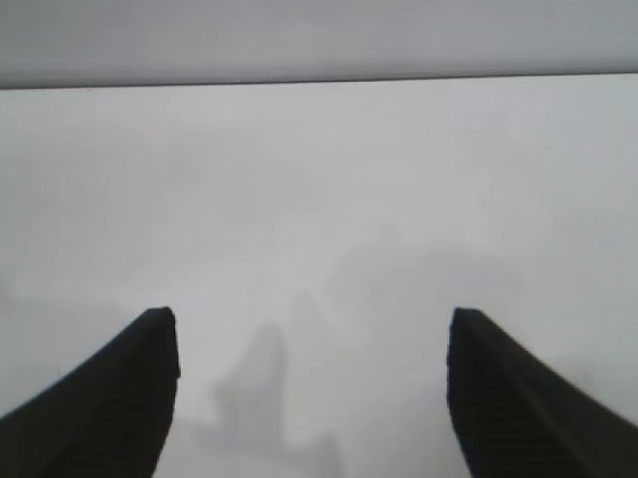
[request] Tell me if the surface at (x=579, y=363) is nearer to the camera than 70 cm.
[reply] Yes
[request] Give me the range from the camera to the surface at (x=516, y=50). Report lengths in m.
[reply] About 0.348 m
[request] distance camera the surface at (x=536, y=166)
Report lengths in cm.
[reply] About 33.4 cm
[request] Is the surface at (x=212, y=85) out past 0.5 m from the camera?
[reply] No
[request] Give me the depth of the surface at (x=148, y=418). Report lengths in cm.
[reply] About 10.4 cm
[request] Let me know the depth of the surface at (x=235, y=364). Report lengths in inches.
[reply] About 10.1 in
